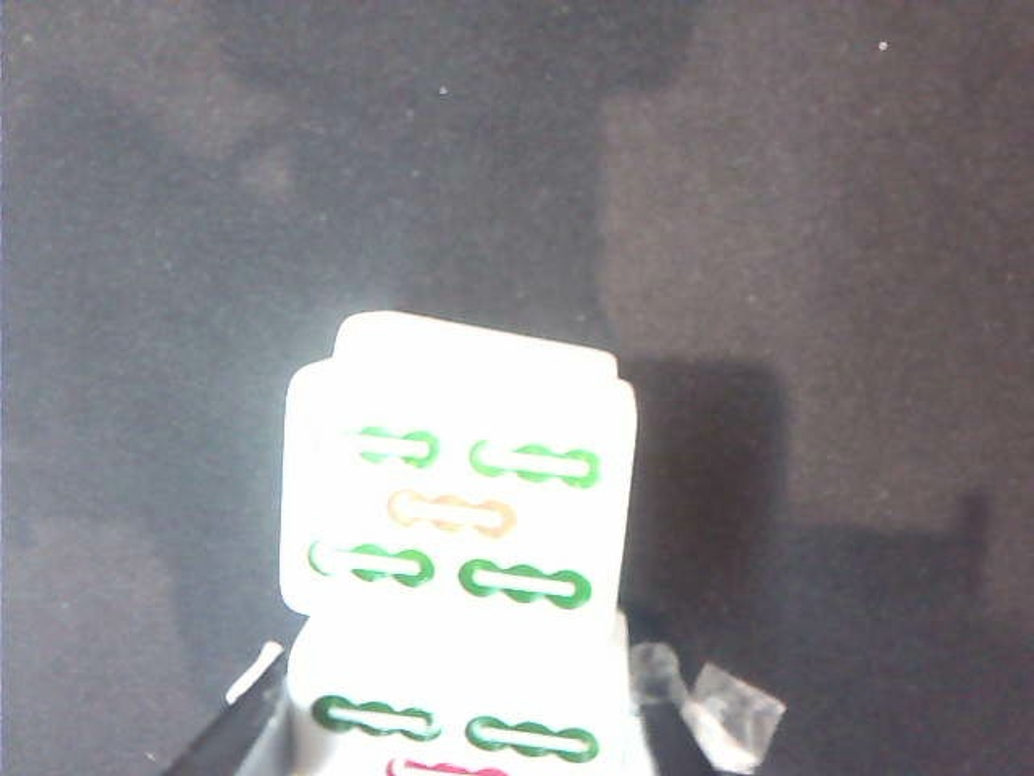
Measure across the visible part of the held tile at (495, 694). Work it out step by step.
True span ~ 4.4 cm
Edges: (288, 694), (627, 694)
Span in pixels = 627 - 288 = 339 px
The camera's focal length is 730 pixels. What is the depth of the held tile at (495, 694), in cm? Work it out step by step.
Depth = focal length * true span / span in pixels = 730 * 4.4 / 339 = 9.5 cm
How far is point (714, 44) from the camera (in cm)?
11.9
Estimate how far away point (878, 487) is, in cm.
12.7
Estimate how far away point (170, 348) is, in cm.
13.9
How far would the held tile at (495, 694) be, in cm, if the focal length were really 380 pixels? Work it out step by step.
Depth = focal length * true span / span in pixels = 380 * 4.4 / 339 = 4.9 cm
